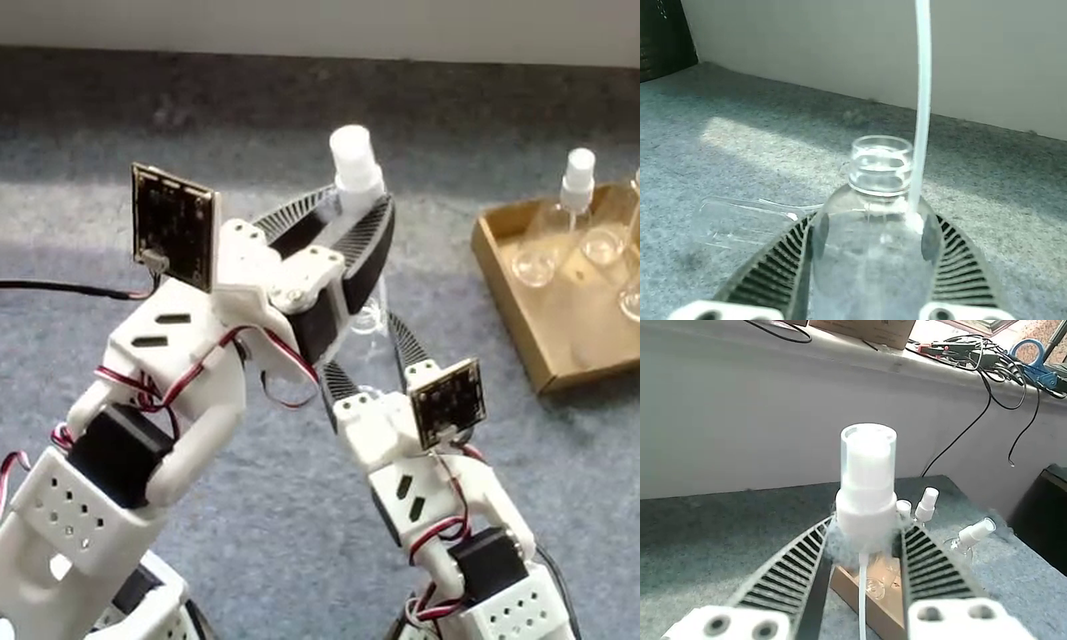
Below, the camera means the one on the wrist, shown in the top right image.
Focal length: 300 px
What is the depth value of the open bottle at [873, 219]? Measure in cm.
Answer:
About 10.2 centimeters.
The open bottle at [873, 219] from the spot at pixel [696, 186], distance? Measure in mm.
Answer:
About 298 millimeters.
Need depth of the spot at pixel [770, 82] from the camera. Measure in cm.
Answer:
About 60.4 centimeters.
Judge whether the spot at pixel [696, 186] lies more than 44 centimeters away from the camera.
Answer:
No.
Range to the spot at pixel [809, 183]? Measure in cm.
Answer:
About 33.8 centimeters.
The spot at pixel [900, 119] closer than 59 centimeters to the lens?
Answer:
Yes.
